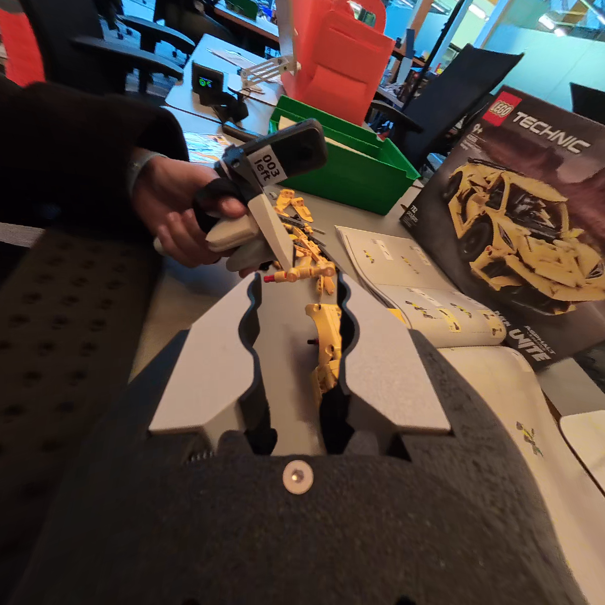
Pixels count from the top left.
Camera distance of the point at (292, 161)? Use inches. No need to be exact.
10 in.
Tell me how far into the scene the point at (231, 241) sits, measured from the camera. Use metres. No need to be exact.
0.19 m.
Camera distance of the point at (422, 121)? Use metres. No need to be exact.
1.19 m.
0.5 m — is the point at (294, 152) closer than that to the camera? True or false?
True.
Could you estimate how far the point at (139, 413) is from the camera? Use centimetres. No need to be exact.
7 cm.
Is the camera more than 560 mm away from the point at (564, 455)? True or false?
False.
